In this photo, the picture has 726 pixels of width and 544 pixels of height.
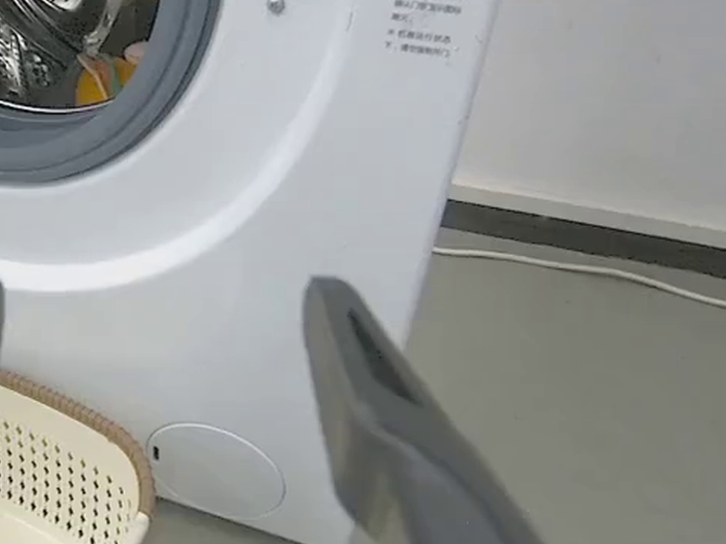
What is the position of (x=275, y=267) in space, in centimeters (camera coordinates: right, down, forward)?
(-5.2, -0.3, 45.6)

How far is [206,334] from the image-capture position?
499 mm

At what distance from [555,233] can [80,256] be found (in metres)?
0.685

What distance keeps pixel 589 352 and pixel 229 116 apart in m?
0.607

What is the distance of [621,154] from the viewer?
3.177 ft

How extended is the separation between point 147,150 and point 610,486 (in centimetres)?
54.9

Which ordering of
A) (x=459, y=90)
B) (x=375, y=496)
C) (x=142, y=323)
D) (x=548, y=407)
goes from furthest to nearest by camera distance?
(x=548, y=407) → (x=142, y=323) → (x=459, y=90) → (x=375, y=496)

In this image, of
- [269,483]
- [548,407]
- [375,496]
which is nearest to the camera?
[375,496]

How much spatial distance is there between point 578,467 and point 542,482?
4.4cm

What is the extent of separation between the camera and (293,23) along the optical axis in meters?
0.385

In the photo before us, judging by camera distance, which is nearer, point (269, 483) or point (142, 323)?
point (142, 323)

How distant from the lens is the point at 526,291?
38.60 inches

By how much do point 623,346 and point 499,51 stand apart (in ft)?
1.158

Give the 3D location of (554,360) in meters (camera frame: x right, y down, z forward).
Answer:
(0.195, 0.094, 0.897)

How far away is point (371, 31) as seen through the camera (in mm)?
364

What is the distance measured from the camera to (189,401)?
0.542 meters

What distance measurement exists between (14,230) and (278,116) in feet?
0.717

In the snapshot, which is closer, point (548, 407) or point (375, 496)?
point (375, 496)

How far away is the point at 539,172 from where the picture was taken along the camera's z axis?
0.995m

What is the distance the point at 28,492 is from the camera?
1.955 feet

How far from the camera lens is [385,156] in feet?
1.321

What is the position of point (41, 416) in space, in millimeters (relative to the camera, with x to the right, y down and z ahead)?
(-246, 116, 549)
